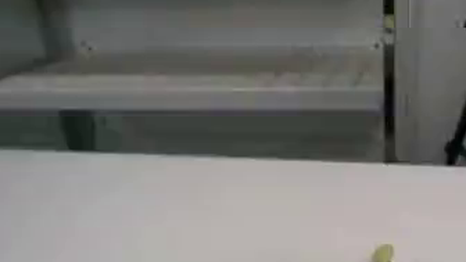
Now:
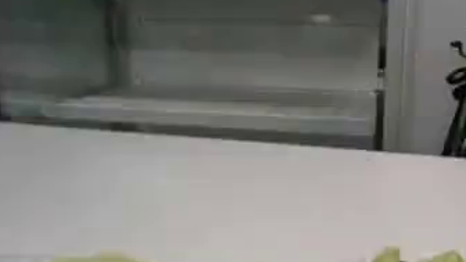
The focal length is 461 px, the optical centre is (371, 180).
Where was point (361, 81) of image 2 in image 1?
[359, 33]
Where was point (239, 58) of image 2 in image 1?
[205, 15]
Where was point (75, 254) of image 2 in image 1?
out of view
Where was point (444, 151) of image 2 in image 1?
[463, 122]
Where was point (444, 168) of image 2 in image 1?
out of view
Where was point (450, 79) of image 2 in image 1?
out of view
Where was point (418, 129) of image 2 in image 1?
[429, 88]
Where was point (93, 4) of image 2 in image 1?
out of view
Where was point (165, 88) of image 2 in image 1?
[118, 58]
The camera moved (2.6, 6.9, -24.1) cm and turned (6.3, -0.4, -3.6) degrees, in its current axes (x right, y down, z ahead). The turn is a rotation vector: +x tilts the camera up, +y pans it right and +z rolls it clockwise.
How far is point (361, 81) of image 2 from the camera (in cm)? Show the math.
Match in image 1: (359, 33)
Lens distortion: small
With the camera's turn undone = (359, 33) rotated by (-6.3, 0.4, 3.6) degrees = (370, 87)
Shift in x = 370 - 361 = 9 px, too small to triangulate
Depth by eye ≈ 142.1 cm
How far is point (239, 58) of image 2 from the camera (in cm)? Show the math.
Match in image 1: (205, 15)
Lens distortion: small
With the camera's turn undone = (205, 15) rotated by (-6.3, 0.4, 3.6) degrees = (223, 61)
Shift in x = 223 - 239 = -16 px
Pixels from centre = 223 - 371 = -148 px
Depth = (focal length × move right - pixels from centre × move ahead) / shift = (461 × 2.6 - (-148) × (-24.1)) / (-16) = (1198.6 - 3566.8) / (-16) = -2368.2 / (-16) = 148.0 cm
